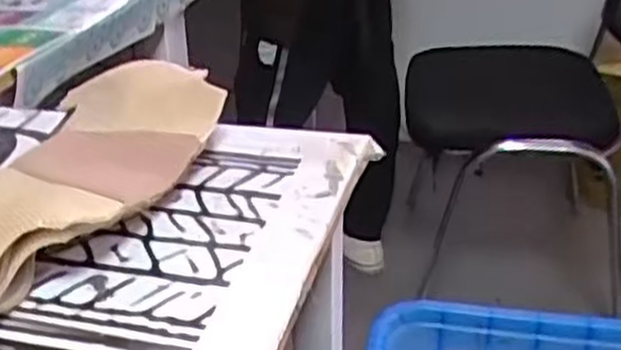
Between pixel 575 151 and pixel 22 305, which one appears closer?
pixel 22 305

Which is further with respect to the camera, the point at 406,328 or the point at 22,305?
the point at 406,328

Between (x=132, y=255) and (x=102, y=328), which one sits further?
(x=132, y=255)

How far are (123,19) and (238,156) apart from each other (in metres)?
0.638

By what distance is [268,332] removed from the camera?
438 mm

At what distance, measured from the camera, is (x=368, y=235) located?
1890 mm

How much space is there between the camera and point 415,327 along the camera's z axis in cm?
108.2

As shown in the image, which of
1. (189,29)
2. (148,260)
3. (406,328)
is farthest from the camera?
(189,29)

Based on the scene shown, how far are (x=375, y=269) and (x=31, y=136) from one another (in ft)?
4.495

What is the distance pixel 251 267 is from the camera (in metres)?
0.488

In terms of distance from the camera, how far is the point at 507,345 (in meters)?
1.092

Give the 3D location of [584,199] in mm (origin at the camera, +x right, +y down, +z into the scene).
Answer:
(783, 73, 2298)

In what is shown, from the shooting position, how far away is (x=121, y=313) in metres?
0.444

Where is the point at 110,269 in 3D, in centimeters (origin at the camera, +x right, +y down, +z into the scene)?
(-12.8, 6.1, 48.8)

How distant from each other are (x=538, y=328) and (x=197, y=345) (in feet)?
2.500

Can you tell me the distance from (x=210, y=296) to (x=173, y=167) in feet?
0.479

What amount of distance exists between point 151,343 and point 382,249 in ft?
5.115

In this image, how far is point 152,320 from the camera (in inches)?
17.20

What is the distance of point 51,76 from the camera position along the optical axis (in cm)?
99.1

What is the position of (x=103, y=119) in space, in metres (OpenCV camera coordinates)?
(-0.175, -0.047, 0.648)

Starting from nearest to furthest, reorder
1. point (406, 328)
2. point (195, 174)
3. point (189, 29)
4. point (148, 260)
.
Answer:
1. point (148, 260)
2. point (195, 174)
3. point (406, 328)
4. point (189, 29)

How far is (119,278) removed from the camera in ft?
1.560

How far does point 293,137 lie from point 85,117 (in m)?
0.176
